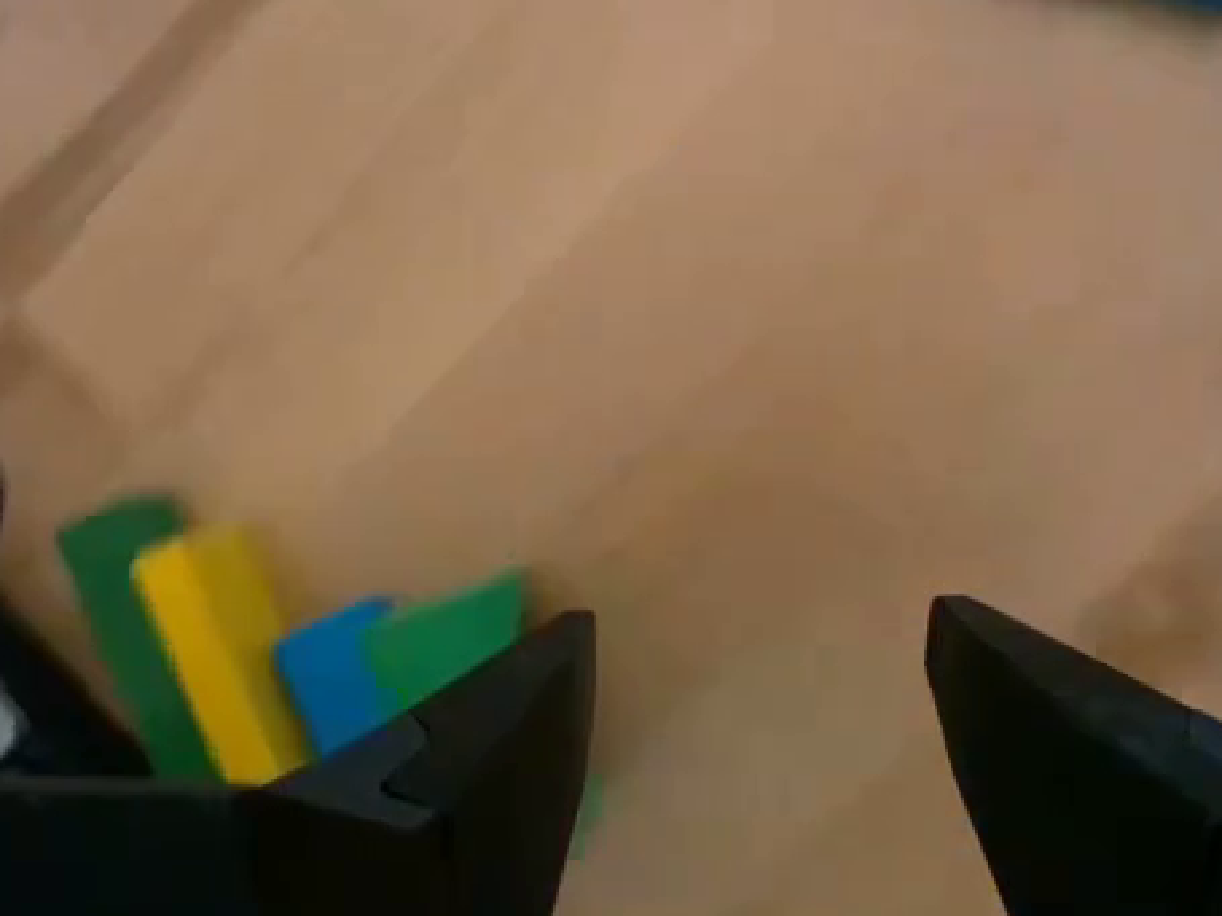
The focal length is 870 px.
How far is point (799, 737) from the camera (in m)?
0.208
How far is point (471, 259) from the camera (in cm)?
20.7
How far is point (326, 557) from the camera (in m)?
0.219
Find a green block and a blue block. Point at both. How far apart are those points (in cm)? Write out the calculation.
Green block: pixel (444, 635), depth ≈ 19.9 cm
Blue block: pixel (342, 702), depth ≈ 20.6 cm
Difference in the image plane ≈ 3.2 cm
Depth difference = 20.6 − 19.9 = 0.7 cm
Distance = √(difference in the image plane² + depth difference²) = √(3.2² + 0.7²) = 3.3 cm
